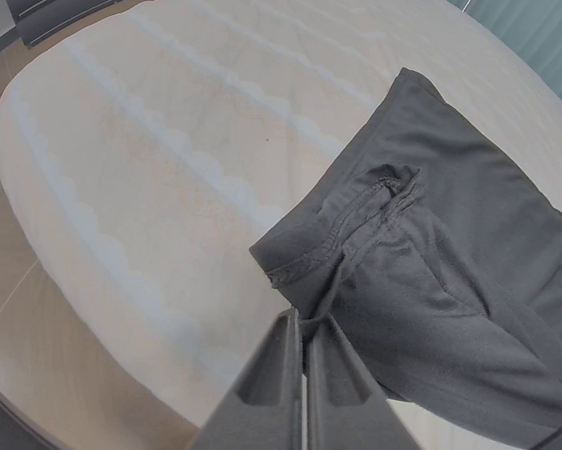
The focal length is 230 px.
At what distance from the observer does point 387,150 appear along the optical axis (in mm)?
154

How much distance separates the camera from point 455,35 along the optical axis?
36.2 cm

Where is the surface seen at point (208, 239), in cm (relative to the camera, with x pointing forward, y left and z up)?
(12.9, 4.0, -0.8)

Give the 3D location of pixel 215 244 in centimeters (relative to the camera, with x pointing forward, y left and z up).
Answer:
(12.9, 3.6, -1.1)

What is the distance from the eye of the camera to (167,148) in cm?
14.4

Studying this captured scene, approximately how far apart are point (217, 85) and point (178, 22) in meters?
0.127

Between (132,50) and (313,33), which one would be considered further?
(313,33)

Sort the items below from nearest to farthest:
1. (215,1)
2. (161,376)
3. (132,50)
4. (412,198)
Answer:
(161,376), (412,198), (132,50), (215,1)

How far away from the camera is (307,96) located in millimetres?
182

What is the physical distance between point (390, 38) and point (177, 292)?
1.343 feet

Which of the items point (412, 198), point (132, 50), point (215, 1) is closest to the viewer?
point (412, 198)

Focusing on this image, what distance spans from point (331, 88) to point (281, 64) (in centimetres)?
5.5

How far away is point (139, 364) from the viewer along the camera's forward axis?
0.357 ft

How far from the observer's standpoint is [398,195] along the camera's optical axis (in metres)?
0.143

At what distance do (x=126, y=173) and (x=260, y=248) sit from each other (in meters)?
0.098

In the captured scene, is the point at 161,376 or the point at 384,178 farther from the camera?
the point at 384,178

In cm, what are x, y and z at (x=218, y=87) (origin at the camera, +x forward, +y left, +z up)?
(17.0, 5.3, 11.0)

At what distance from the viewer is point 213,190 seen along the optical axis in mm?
139

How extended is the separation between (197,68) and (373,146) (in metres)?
0.166

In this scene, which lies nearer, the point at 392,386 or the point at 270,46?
the point at 392,386

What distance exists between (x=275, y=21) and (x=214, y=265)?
292mm

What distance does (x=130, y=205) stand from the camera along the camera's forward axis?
127 millimetres

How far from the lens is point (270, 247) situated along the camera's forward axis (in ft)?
0.391
